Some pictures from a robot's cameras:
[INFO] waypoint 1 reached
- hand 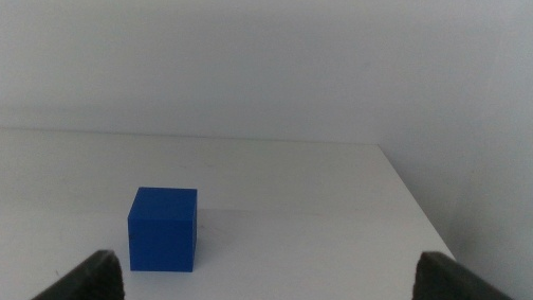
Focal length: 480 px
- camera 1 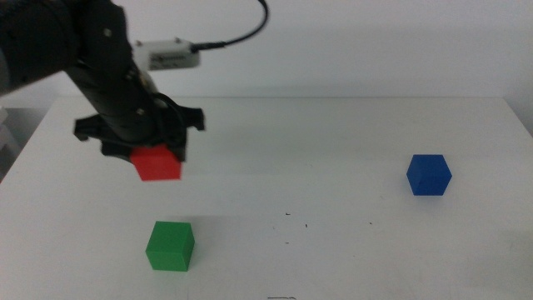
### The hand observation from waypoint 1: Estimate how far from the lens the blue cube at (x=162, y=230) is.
Approximately 368mm.

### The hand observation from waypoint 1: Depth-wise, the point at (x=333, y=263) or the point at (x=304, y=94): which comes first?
The point at (x=333, y=263).

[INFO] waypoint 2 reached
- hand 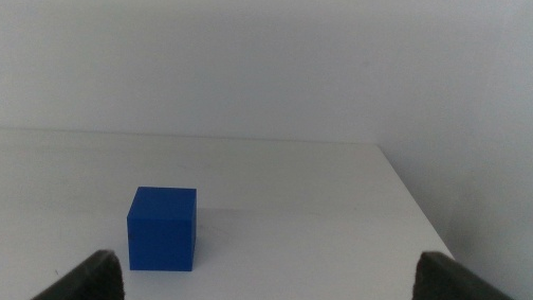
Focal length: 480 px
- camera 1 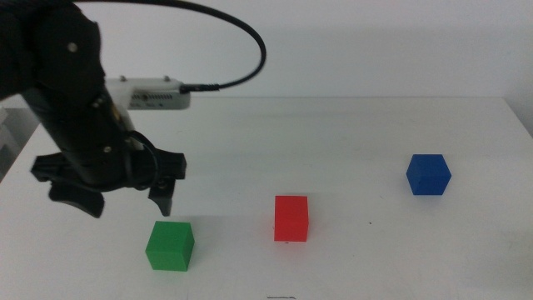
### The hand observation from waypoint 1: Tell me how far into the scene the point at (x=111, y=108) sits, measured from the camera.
Approximately 637mm.

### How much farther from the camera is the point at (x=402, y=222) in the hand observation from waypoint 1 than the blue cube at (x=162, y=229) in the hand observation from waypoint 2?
121mm.

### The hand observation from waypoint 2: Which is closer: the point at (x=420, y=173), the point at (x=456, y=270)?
The point at (x=456, y=270).

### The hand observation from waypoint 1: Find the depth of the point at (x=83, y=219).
Approximately 450mm.

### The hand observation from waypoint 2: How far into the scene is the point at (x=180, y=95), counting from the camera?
Approximately 636mm.

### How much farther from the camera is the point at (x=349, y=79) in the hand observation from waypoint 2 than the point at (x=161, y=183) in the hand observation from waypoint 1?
114mm.

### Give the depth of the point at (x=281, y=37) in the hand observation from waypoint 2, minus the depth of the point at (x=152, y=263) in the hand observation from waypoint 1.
232mm.

